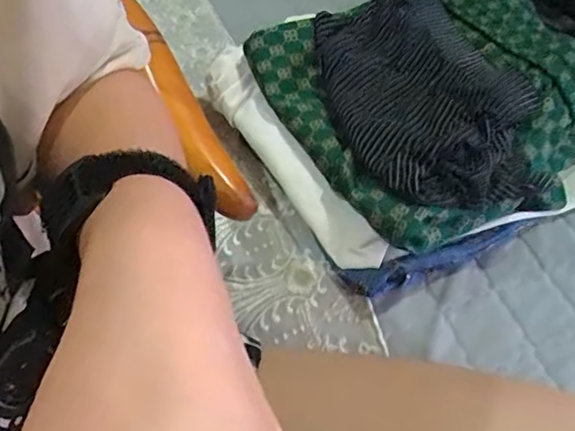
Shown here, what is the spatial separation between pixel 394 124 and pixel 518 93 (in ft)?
0.323

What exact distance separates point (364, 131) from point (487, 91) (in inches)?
4.15

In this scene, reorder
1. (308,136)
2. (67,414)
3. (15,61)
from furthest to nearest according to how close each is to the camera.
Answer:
(308,136) > (15,61) > (67,414)

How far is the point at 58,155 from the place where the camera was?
0.228 meters

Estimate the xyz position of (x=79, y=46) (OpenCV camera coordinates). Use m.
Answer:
(-0.087, -0.071, 0.230)

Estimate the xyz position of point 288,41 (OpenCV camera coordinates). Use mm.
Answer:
(1, -160, 495)

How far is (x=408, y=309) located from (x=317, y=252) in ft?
0.283

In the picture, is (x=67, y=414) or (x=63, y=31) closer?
(x=67, y=414)

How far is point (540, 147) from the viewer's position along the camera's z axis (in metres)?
0.422

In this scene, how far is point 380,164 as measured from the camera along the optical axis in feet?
1.301

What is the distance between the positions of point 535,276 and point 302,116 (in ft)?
0.760

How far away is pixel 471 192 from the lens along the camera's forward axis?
38.0 cm

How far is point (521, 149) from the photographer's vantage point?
1.349ft

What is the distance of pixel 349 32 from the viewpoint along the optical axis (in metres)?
0.498

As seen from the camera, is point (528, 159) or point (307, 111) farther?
point (307, 111)

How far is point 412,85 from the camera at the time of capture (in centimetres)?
46.5

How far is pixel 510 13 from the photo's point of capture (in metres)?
0.475

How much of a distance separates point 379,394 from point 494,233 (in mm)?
227

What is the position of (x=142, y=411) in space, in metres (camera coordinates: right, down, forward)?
(-0.028, 0.038, 0.107)

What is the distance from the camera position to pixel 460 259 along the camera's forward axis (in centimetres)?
42.5

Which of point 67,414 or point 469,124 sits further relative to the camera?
point 469,124

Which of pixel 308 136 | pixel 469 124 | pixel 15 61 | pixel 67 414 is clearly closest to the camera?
pixel 67 414

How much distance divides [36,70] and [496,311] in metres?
0.347
